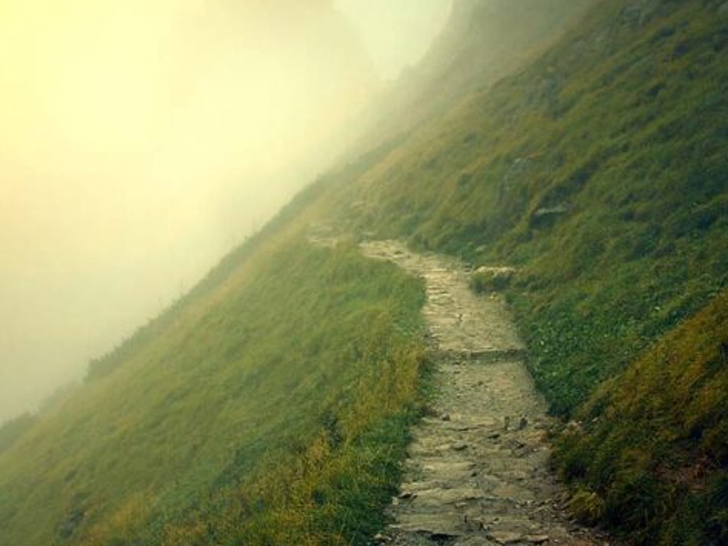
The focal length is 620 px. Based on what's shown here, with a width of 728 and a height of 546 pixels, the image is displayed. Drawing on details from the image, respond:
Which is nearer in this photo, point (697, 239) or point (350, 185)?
point (697, 239)

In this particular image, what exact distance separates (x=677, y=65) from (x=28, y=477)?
37673 mm

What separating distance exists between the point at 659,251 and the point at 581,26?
28.1m

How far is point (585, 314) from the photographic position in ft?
56.6

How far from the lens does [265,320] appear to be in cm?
3177

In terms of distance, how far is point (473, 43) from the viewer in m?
81.5

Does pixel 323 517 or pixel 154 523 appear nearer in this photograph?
pixel 323 517

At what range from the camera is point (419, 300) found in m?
23.1

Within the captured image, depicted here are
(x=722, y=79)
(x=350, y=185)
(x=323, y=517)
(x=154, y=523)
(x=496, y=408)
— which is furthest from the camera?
(x=350, y=185)

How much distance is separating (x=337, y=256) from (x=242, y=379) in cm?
988

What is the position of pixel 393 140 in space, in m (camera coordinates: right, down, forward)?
(3.17, -13.43, 65.35)

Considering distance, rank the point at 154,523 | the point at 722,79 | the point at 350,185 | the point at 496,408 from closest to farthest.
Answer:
the point at 496,408
the point at 154,523
the point at 722,79
the point at 350,185

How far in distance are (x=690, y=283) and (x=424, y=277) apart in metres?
12.3

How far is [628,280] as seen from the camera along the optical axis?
17.7 meters

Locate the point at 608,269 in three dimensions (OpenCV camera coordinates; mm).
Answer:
(7641, -51, 19020)

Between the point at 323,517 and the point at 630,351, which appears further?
the point at 630,351

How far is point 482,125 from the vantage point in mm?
40936

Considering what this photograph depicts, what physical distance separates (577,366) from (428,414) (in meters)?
3.86

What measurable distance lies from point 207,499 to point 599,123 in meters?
22.6

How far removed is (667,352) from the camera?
39.1 ft

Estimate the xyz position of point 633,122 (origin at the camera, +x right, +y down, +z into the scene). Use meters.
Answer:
(11.31, -6.23, 26.01)

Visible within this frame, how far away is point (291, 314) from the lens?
30233mm

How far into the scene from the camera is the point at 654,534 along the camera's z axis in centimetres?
824
